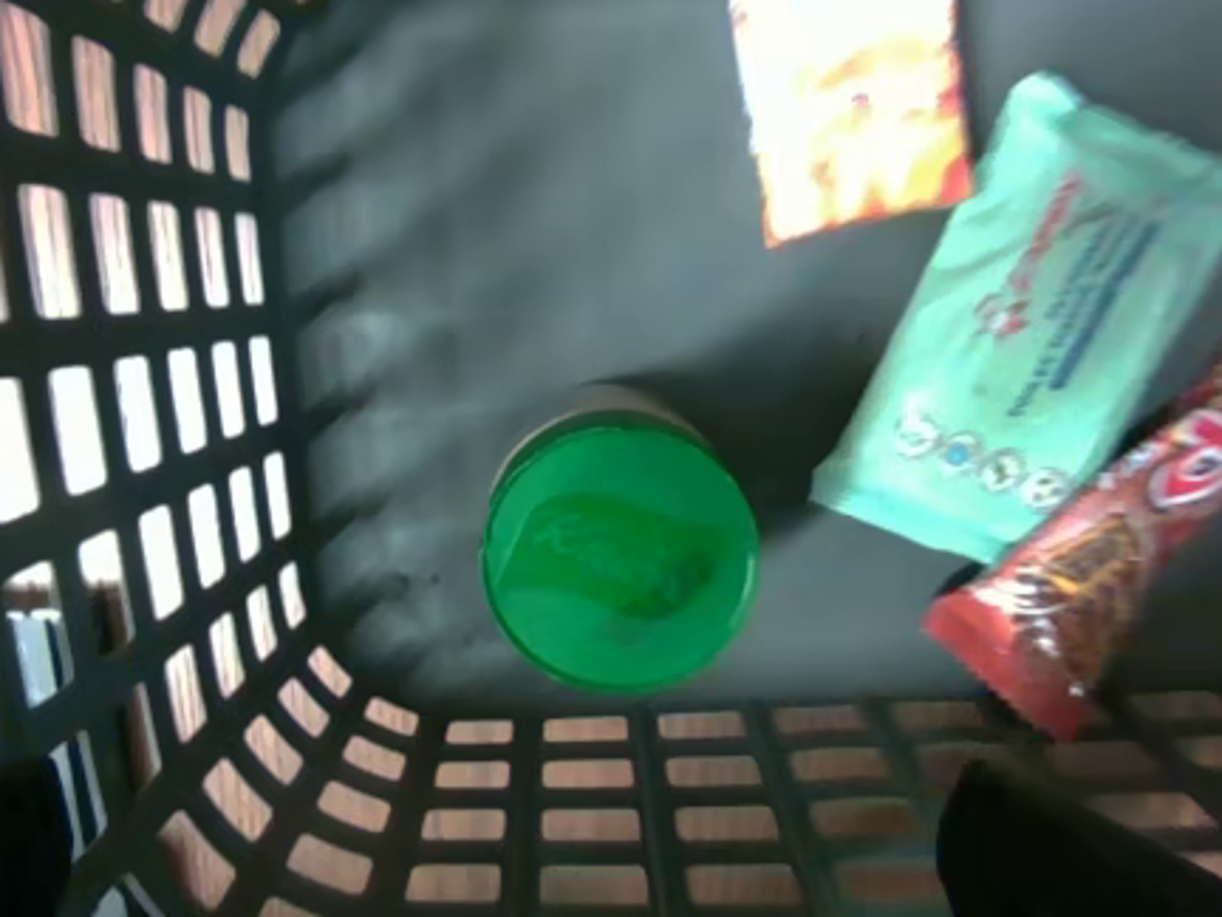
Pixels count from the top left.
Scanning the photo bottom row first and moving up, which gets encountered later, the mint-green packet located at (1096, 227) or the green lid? The mint-green packet.
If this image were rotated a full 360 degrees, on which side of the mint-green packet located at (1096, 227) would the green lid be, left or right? Left.
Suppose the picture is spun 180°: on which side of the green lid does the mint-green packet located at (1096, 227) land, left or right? Left.
